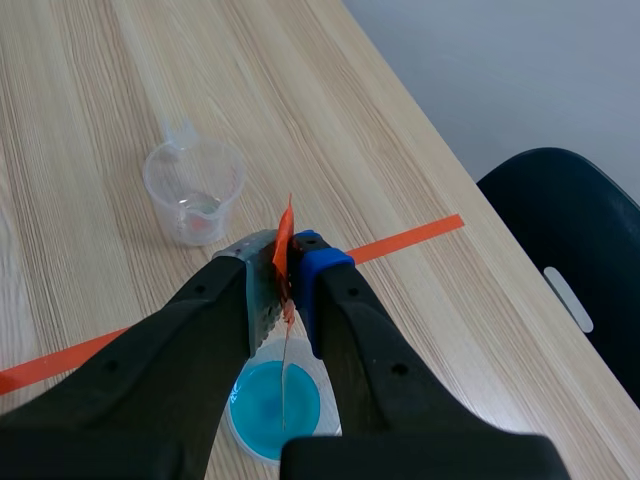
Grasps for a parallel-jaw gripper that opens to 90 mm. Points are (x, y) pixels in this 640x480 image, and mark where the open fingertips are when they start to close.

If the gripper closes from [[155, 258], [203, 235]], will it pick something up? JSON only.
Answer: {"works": false, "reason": "finger_hits_object"}

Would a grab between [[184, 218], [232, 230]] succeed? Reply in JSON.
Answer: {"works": false, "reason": "finger_hits_object"}

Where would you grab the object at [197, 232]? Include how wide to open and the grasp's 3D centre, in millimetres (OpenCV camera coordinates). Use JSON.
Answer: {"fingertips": [[132, 177], [180, 177]], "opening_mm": 46, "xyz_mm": [-172, -61, 396]}

